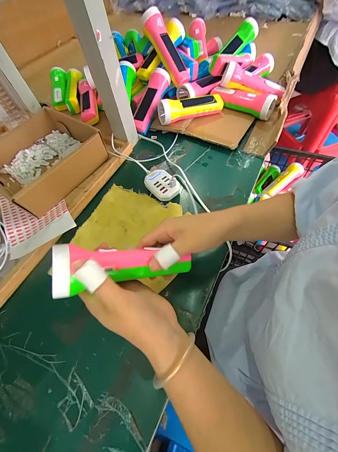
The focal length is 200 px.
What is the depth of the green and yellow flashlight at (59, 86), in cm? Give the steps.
Edge pixels: (57, 67), (60, 111)
Physical span ≈ 13.5 cm
Apparent span = √((60 − 57)² + (111 − 67)²) = 44 px
Distance = focal length × physical span ÷ apparent span = 200 × 13.5 ÷ 44 = 61.4 cm
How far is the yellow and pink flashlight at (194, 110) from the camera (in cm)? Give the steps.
Edge pixels: (157, 114), (222, 99)
Physical span ≈ 16.5 cm
Apparent span = √((222 − 157)² + (114 − 99)²) = 67 px
Distance = focal length × physical span ÷ apparent span = 200 × 16.5 ÷ 67 = 49.3 cm
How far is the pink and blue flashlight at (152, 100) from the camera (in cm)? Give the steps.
Edge pixels: (165, 70), (138, 132)
Physical span ≈ 17.0 cm
Apparent span = √((165 − 138)² + (132 − 70)²) = 68 px
Distance = focal length × physical span ÷ apparent span = 200 × 17.0 ÷ 68 = 50.0 cm
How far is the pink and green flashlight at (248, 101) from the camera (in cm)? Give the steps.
Edge pixels: (210, 93), (276, 103)
Physical span ≈ 16.6 cm
Apparent span = √((276 − 210)² + (103 − 93)²) = 67 px
Distance = focal length × physical span ÷ apparent span = 200 × 16.6 ÷ 67 = 49.6 cm
